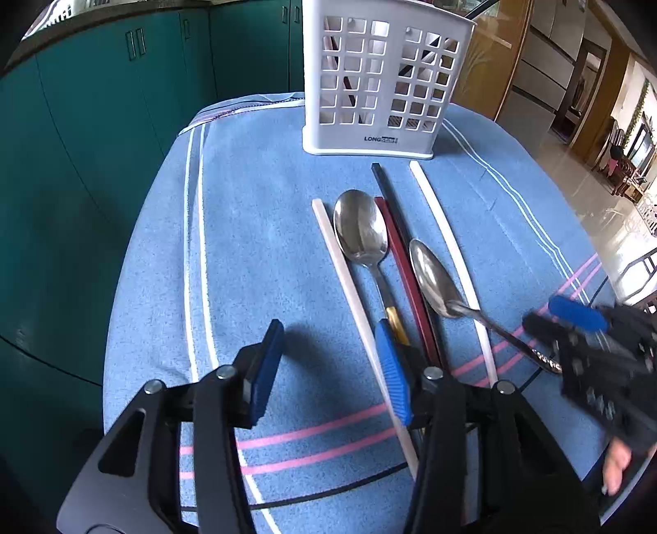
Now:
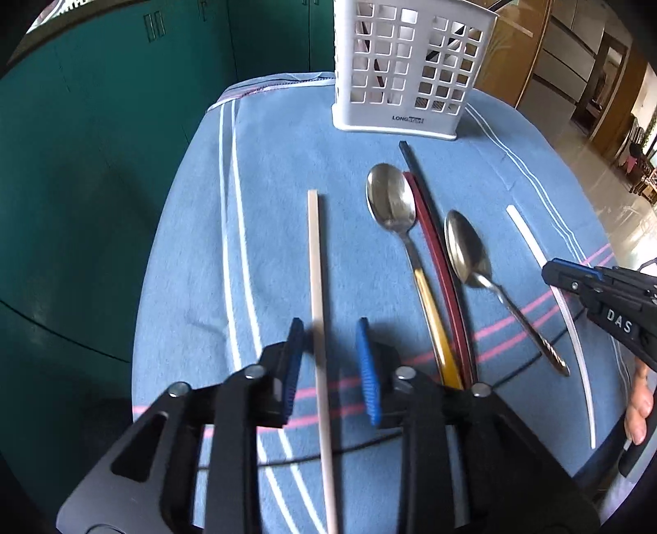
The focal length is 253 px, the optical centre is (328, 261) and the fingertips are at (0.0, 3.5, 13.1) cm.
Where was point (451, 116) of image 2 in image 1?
[426, 134]
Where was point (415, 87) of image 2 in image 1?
[388, 104]
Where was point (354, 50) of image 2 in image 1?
[322, 68]
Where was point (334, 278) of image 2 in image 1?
[298, 318]
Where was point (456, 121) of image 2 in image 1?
[432, 139]
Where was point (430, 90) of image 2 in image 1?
[403, 107]
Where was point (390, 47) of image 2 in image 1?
[360, 64]
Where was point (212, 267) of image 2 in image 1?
[175, 307]
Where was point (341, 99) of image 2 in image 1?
[310, 121]
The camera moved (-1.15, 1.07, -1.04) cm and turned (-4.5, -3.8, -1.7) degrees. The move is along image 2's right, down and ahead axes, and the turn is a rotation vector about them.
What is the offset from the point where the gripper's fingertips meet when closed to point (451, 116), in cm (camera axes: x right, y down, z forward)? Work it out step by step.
Match in image 1: (426, 134)
Lens distortion: too large to triangulate
Depth by eye ~ 20.7 cm
Right of the camera ~ 12.6 cm
Down from the camera ~ -14.9 cm
From the fingertips = (right, down, depth) - fingertips = (12.6, -14.9, 20.7) - (0.0, 3.5, 13.1) = (12.6, -18.4, 7.6) cm
Between the fingers? no
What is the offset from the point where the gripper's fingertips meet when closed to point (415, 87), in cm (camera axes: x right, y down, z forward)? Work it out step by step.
Match in image 1: (388, 104)
Lens distortion: too large to triangulate
Depth by eye ~ 18.3 cm
Right of the camera ~ 8.0 cm
Down from the camera ~ -16.0 cm
From the fingertips = (right, down, depth) - fingertips = (8.0, -16.0, 18.3) - (0.0, 3.5, 13.1) = (8.0, -19.5, 5.2) cm
Between the fingers? no
